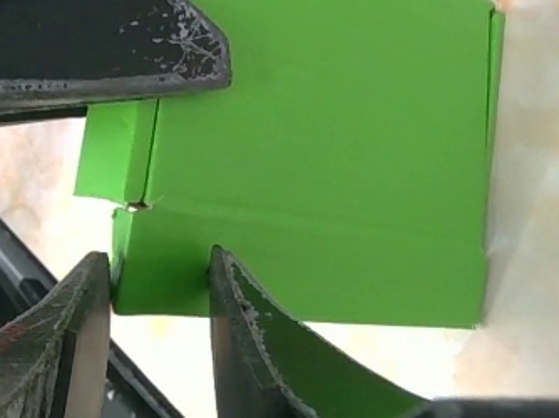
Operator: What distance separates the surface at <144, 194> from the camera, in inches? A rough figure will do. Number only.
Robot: 6
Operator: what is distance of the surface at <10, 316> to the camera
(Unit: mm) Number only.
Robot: 440
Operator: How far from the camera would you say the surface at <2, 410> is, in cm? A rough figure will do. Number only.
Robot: 6
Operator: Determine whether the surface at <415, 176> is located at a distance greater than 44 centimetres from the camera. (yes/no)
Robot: No
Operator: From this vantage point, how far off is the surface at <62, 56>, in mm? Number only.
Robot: 123
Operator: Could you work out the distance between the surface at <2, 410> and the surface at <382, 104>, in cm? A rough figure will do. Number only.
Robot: 14
